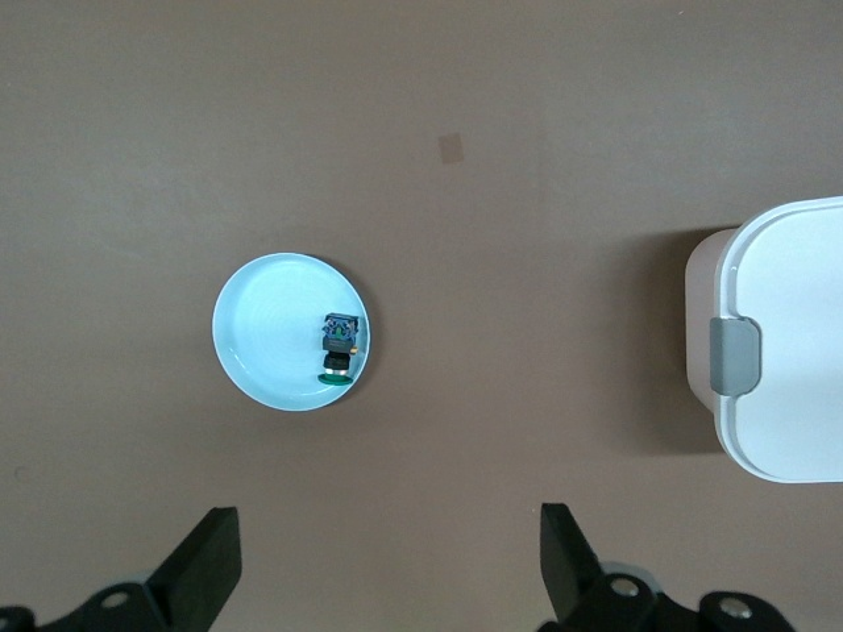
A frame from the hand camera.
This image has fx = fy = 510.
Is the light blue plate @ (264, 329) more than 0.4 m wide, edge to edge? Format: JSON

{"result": false}

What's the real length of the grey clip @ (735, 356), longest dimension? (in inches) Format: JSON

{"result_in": 2.6}

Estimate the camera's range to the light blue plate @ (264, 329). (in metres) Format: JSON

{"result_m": 0.605}

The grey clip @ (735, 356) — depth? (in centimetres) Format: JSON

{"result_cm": 41.6}

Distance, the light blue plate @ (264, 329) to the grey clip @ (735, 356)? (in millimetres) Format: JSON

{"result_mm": 485}

